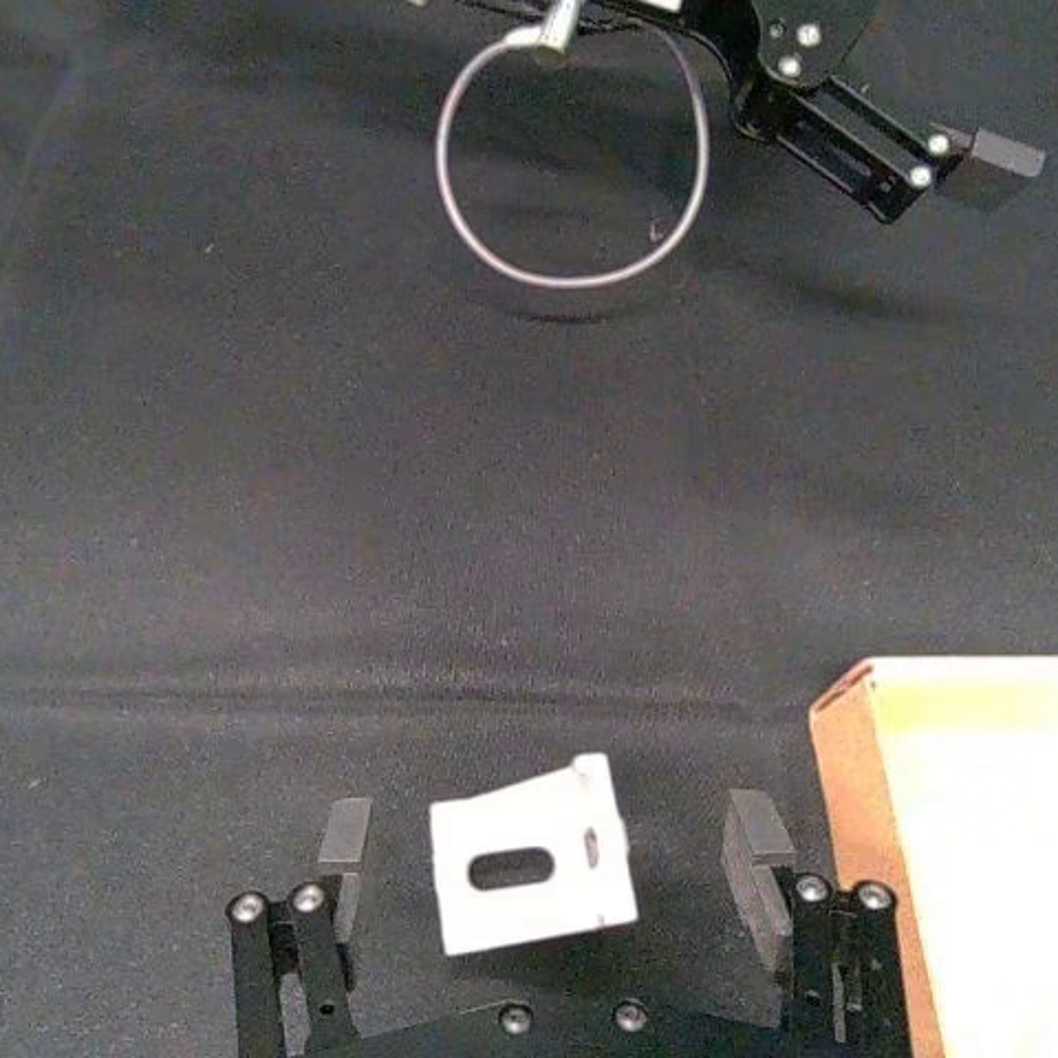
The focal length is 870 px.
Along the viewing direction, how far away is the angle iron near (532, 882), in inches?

It's roughly 8.4 in from the lens.

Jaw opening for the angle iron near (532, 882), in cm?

It measures about 3.5 cm.

